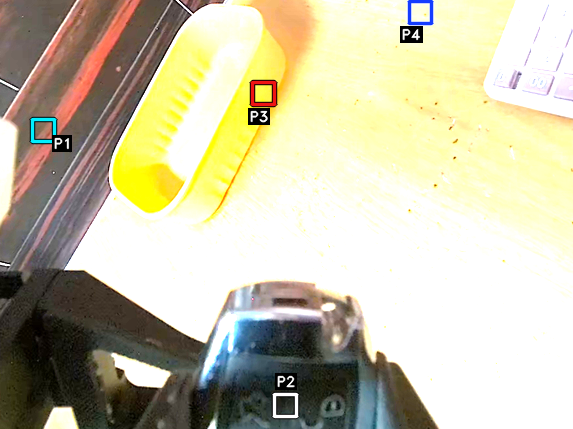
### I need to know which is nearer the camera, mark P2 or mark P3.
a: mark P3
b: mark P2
b

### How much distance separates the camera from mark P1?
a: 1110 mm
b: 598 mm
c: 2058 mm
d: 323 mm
b

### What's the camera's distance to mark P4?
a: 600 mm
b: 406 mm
b

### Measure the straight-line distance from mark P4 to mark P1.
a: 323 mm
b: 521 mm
b

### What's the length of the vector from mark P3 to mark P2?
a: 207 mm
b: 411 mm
b

